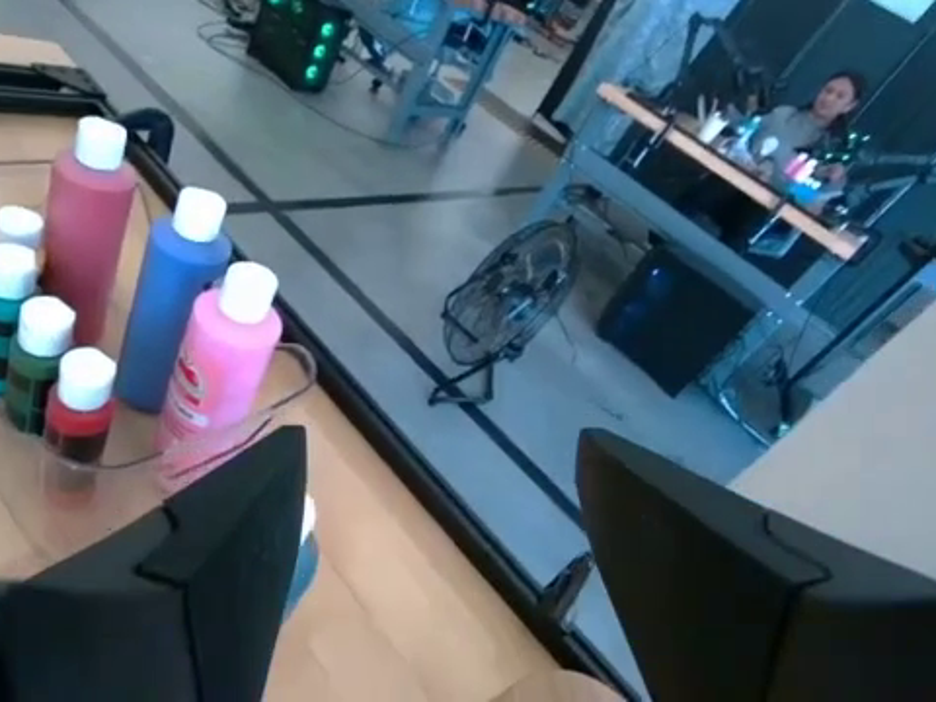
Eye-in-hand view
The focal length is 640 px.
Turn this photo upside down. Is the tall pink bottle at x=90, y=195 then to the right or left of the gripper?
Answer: right
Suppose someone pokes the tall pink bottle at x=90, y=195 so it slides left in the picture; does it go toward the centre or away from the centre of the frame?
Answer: away from the centre
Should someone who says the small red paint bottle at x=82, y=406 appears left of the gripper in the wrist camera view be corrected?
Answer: no
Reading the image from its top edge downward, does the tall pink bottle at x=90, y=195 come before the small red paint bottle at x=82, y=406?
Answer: yes
